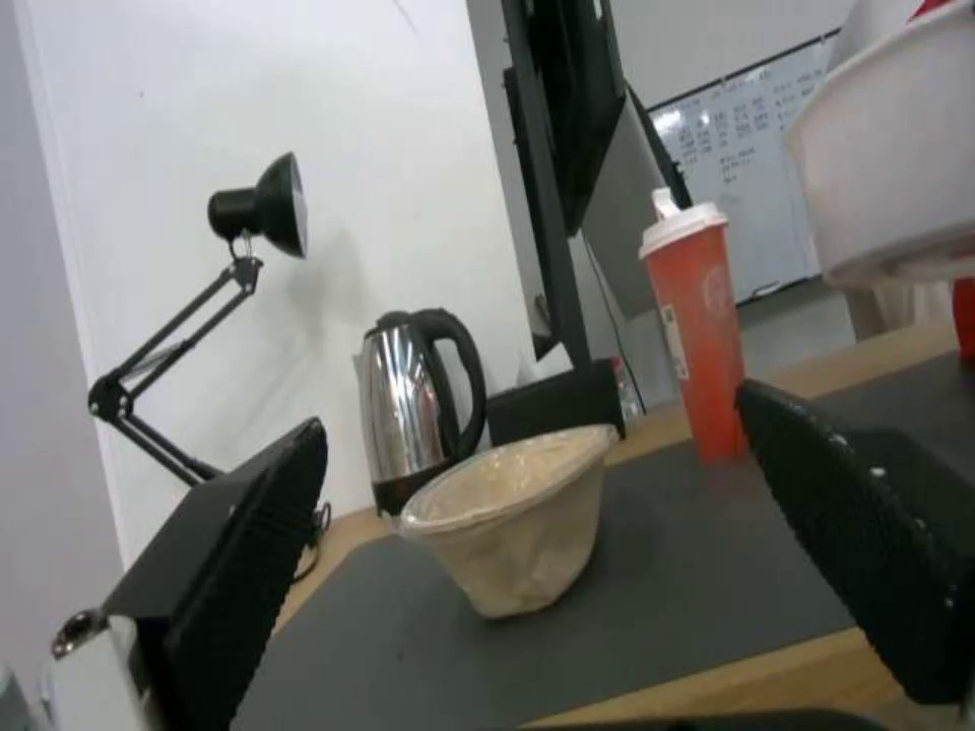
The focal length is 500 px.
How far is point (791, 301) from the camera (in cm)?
294.2
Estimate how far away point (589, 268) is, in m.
2.905
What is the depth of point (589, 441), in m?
0.420
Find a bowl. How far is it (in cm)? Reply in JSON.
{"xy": [509, 519], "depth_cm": 28.4}
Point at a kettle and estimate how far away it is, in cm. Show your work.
Position in the image: (414, 438)
Edge pixels: (362, 418), (484, 403)
Span in pixels = √((484 − 362)² + (418 − 403)²) = 123 px
Real span ≈ 19.3 cm
Distance = focal length × real span ÷ span in pixels = 500 × 19.3 ÷ 123 = 78.5 cm
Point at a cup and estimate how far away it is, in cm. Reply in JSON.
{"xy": [686, 250], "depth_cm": 47.4}
